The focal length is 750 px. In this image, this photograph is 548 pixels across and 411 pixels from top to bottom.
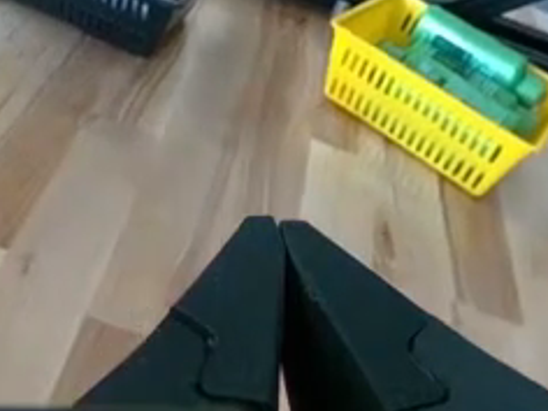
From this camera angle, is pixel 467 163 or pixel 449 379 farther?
pixel 467 163

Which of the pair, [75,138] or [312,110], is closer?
[75,138]

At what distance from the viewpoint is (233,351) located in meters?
0.07

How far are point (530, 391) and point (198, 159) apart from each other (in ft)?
1.24

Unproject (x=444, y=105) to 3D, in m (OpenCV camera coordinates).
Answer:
(0.105, -0.063, 0.475)

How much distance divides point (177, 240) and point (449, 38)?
27.3cm

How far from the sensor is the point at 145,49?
48.1 cm

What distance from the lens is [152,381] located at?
0.06 m

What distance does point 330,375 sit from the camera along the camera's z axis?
7.7 centimetres

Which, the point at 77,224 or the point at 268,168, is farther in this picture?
the point at 268,168

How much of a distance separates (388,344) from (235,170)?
1.213ft

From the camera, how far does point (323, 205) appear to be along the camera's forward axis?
443 millimetres

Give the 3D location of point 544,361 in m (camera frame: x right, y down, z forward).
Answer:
(0.139, 0.080, 0.413)

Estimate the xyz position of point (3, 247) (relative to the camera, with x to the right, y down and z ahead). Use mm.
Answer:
(-124, 19, 336)

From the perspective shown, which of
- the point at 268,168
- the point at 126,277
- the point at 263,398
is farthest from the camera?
the point at 268,168

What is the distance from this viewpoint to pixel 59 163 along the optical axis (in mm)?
389

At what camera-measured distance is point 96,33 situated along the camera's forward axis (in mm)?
482

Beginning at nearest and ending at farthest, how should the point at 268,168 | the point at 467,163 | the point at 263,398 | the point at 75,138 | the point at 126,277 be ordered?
the point at 263,398
the point at 126,277
the point at 75,138
the point at 268,168
the point at 467,163

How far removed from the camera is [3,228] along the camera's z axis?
344 millimetres

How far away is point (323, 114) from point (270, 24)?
0.375 ft

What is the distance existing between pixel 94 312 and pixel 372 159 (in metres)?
0.23

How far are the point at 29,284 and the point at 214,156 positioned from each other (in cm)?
14.8

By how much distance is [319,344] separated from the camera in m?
0.08
